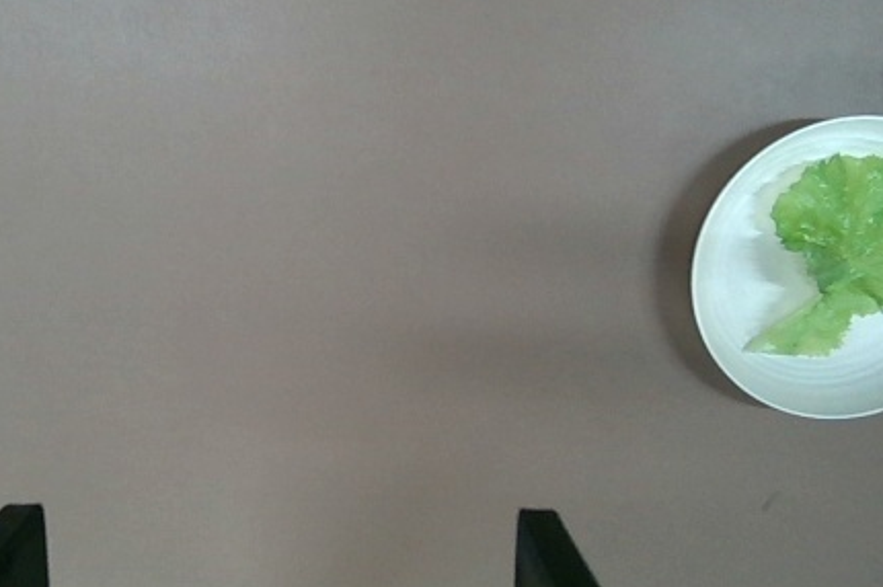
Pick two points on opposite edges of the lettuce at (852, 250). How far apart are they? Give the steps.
True size ≈ 14.5 cm
Edges: (835, 349), (870, 157)
Apparent size = √((870 - 835)² + (349 - 157)²) = 195 px
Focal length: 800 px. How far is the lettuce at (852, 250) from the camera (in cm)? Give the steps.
Distance = focal length · true size / apparent size = 800 · 14.5 / 195 = 59.5 cm
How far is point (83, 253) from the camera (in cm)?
62.5
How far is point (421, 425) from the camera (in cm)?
64.0
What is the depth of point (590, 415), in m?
0.633
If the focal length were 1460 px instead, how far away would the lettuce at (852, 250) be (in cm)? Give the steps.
Distance = focal length · true size / apparent size = 1460 · 14.5 / 195 = 108.6 cm
